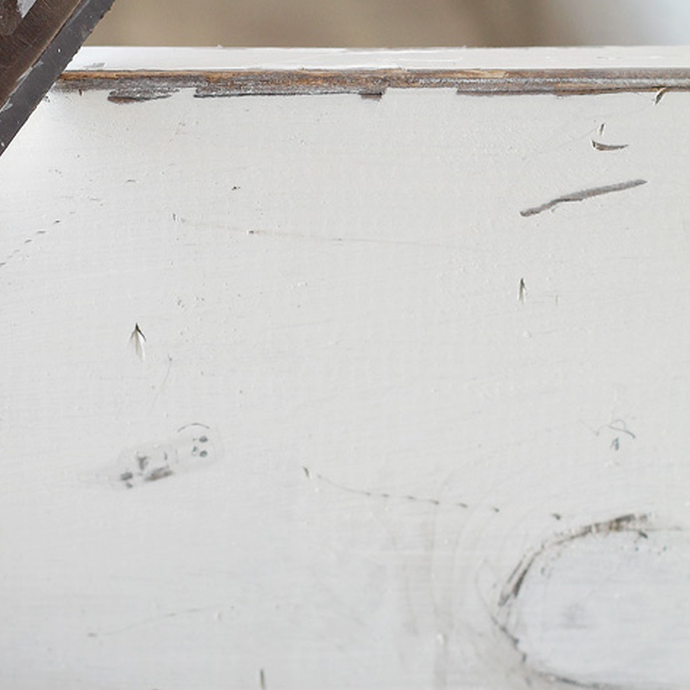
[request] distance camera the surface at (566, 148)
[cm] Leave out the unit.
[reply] 48.2
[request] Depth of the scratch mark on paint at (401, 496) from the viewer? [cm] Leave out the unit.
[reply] 50.9
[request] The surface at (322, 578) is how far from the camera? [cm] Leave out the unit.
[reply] 51.5
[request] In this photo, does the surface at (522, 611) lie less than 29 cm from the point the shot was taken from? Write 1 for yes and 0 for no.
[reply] 0
